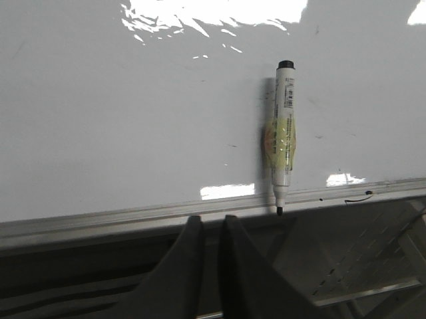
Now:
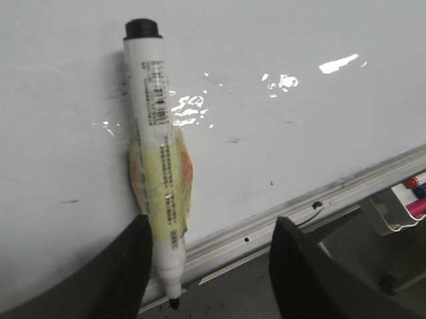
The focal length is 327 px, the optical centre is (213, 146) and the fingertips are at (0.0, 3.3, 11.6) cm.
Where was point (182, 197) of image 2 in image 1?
[292, 150]
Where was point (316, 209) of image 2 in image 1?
[368, 195]
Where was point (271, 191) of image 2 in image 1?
[338, 175]
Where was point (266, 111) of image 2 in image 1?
[339, 125]
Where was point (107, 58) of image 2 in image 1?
[262, 80]
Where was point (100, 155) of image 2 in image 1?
[250, 125]
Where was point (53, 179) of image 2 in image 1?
[227, 132]
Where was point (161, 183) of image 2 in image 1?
[285, 137]
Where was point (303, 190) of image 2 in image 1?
[359, 181]
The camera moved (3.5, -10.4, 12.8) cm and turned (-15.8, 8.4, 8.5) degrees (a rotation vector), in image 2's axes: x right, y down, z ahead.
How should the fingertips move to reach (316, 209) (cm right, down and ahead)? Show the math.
Same point in image 1: (368, 195)
Lens distortion: small
Without the rotation = (368, 195) rotated by (15.8, -8.4, -8.5) degrees = (312, 85)
Disparity in y = 85 - 209 = -124 px
Pixels from centre = 85 - 146 = -61 px
Depth = (focal length * move down - pixels from centre * move ahead) / disparity = (327 * (-10.4) - (-61) * 12.8) / (-124) = (-3400.8 - (-780.8)) / (-124) = -2620 / (-124) = 21.1 cm
Right of the camera = (x - centre x) * depth / focal length = (316 - 213) * 21.1 / 327 = 6.6 cm
Down from the camera = (y - centre y) * depth / focal length = (209 - 146) * 21.1 / 327 = 4.1 cm
From the fingertips = (right, down, depth) - fingertips = (6.6, 4.1, 21.1) - (0.0, 3.3, 11.6) = (6.6, 0.8, 9.5) cm
Between the fingers? no
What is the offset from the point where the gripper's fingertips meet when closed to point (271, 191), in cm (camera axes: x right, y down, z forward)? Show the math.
Same point in image 1: (338, 175)
Lens distortion: small
Without the rotation = (338, 175) rotated by (15.8, -8.4, -8.5) degrees = (284, 70)
Disparity in y = 70 - 191 = -121 px
Pixels from centre = 70 - 146 = -76 px
Depth = (focal length * move down - pixels from centre * move ahead) / disparity = (327 * (-10.4) - (-76) * 12.8) / (-121) = (-3400.8 - (-972.8)) / (-121) = -2428 / (-121) = 20.1 cm
Right of the camera = (x - centre x) * depth / focal length = (271 - 213) * 20.1 / 327 = 3.6 cm
Down from the camera = (y - centre y) * depth / focal length = (191 - 146) * 20.1 / 327 = 2.8 cm
From the fingertips = (right, down, depth) - fingertips = (3.6, 2.8, 20.1) - (0.0, 3.3, 11.6) = (3.6, -0.5, 8.5) cm
Between the fingers? no
